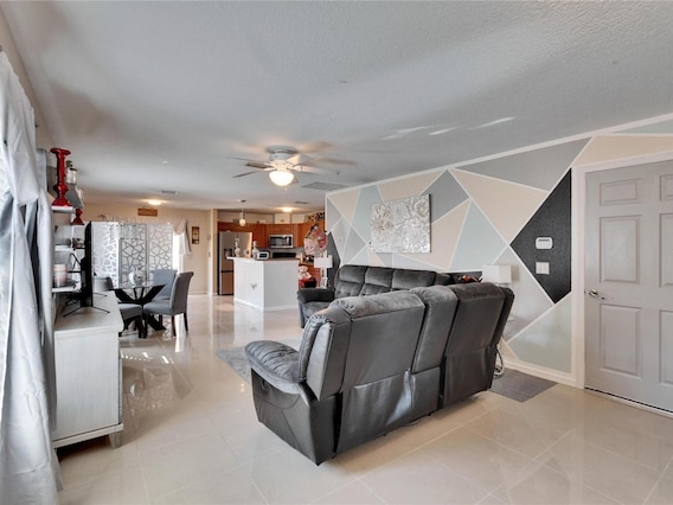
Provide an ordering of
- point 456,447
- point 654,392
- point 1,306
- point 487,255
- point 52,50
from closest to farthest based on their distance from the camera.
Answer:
point 1,306 < point 52,50 < point 456,447 < point 654,392 < point 487,255

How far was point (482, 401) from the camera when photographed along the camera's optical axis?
122 inches

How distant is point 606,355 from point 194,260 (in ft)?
31.0

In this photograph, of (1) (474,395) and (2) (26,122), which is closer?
(2) (26,122)

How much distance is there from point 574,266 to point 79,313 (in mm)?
4343

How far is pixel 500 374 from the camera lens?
3745 mm

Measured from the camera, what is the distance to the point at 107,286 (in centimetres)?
521

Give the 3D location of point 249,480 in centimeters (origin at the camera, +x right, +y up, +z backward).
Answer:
(-50, -131, -205)

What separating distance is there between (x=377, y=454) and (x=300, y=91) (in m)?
2.51

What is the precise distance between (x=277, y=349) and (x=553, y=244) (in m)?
2.95

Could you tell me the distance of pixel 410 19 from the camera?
68.3 inches

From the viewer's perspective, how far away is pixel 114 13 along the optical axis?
66.6 inches

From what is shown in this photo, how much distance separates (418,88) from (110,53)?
1913mm

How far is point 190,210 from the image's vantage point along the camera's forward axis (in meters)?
9.98

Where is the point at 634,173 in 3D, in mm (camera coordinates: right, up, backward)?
(2586, 685, -3087)

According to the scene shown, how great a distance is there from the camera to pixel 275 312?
284 inches

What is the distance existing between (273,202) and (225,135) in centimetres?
502

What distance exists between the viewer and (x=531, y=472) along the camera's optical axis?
213cm

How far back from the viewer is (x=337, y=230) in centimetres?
669

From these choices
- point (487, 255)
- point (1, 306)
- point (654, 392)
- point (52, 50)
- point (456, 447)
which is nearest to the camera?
point (1, 306)

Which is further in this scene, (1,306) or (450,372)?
(450,372)

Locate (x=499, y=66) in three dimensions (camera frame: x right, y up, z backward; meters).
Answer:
(1.01, 1.15, -2.20)

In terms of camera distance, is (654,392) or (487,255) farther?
(487,255)
